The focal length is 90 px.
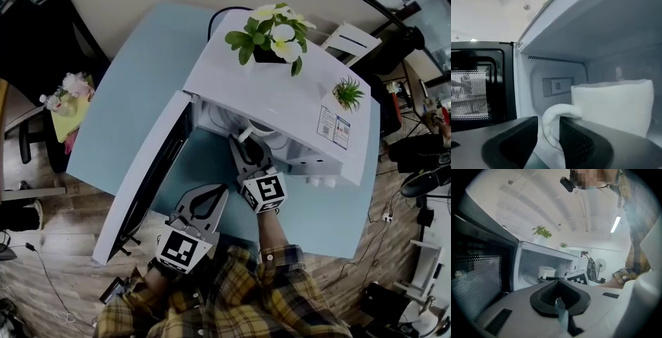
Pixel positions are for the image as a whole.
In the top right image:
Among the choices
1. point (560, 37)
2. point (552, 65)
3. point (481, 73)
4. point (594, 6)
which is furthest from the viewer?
point (552, 65)

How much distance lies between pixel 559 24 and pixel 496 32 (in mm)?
3070

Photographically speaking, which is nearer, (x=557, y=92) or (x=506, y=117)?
(x=506, y=117)

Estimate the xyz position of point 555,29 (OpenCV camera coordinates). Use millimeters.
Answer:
(-1, -72, 106)

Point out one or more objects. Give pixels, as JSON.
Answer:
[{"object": "white cup", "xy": [614, 104]}]

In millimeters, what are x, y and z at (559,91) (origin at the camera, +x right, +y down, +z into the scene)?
(8, 21, 285)

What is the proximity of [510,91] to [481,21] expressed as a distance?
2.929 metres

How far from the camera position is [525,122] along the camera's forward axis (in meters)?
0.086

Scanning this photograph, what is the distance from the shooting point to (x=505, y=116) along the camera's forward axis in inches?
7.05

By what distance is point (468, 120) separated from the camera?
0.146 m

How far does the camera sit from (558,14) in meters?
0.081

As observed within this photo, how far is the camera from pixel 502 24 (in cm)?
219.2

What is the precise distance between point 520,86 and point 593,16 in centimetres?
17.9

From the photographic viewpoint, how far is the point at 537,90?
22.4cm

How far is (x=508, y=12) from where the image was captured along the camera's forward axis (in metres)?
2.194

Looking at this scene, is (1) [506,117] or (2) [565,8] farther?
(1) [506,117]

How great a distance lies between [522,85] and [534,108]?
2.33 inches

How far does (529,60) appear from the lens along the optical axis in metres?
0.195
